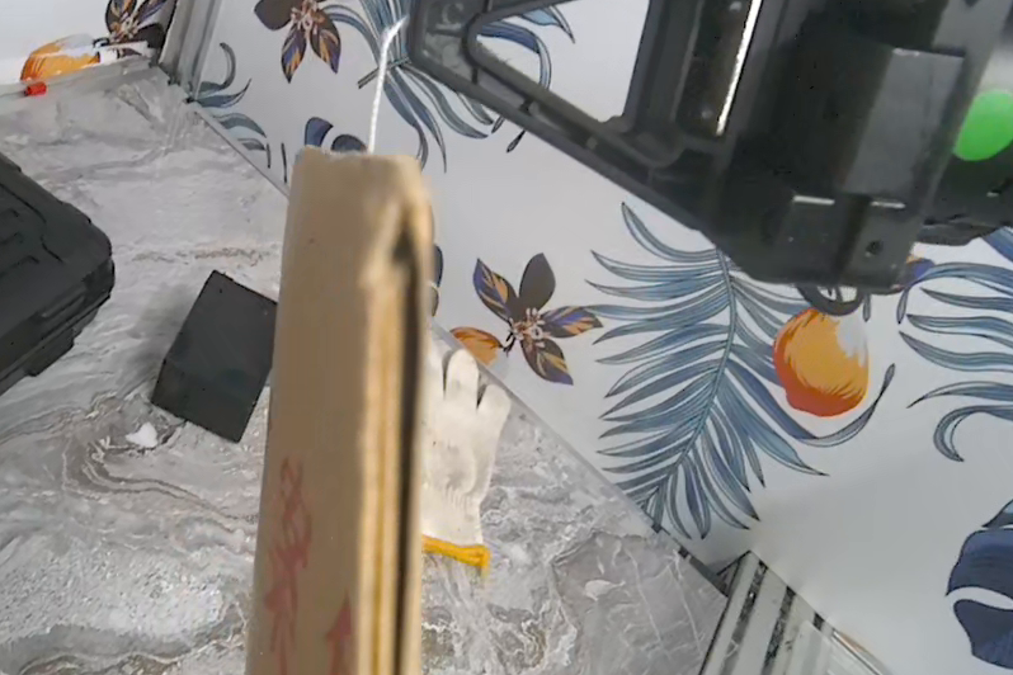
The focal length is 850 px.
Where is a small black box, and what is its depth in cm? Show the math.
Pixel: (218, 358)
Opposite edges: (192, 421), (254, 291)
Apparent span = √((254 - 192)² + (421 - 291)²) = 144 px
Physical span ≈ 11.0 cm
Distance = focal length × physical span / apparent span = 850 × 11.0 / 144 = 64.9 cm
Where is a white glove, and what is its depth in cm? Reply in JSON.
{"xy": [463, 401], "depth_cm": 72.6}
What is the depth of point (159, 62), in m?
0.93
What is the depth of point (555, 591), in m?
0.64
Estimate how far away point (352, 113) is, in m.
0.84
